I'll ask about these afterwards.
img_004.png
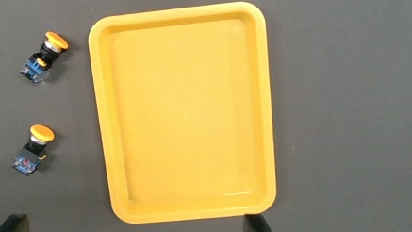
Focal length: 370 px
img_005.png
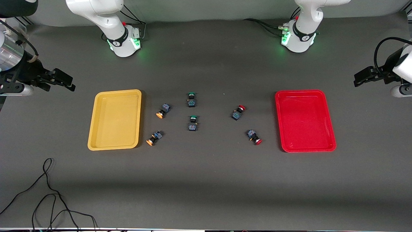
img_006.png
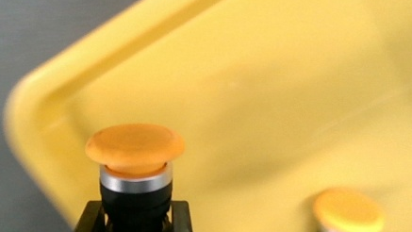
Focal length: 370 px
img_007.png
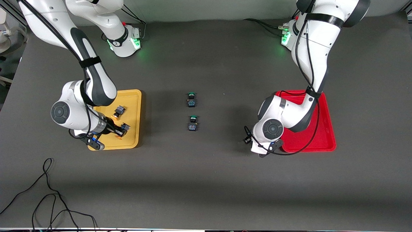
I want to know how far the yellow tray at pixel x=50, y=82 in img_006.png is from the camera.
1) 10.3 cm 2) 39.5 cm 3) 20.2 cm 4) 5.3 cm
3)
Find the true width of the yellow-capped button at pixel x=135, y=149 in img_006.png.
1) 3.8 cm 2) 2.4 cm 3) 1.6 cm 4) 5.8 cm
1)
